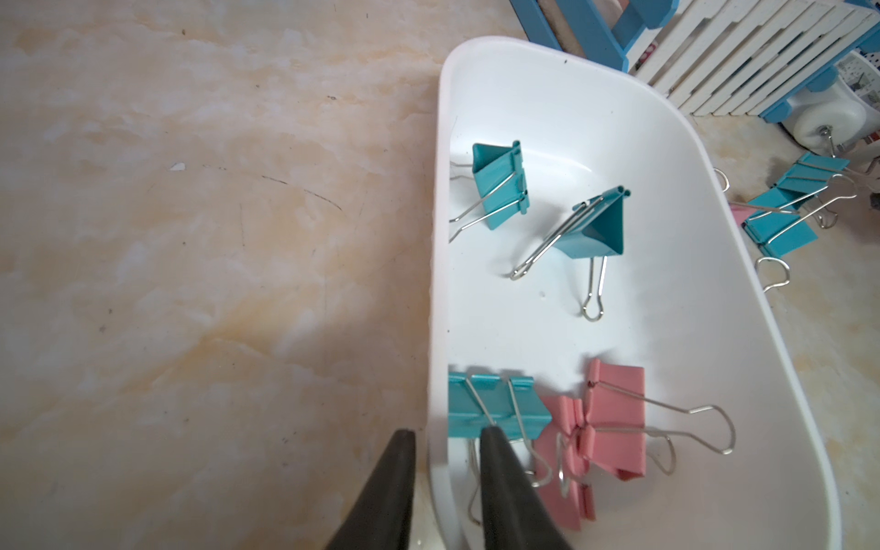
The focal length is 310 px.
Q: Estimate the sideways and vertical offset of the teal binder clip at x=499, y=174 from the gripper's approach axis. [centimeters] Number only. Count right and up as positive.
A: 3.1, 5.7
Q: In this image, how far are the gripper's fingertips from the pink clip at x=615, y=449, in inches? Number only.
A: 4.0
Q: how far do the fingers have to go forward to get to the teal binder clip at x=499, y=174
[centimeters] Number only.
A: 10.8
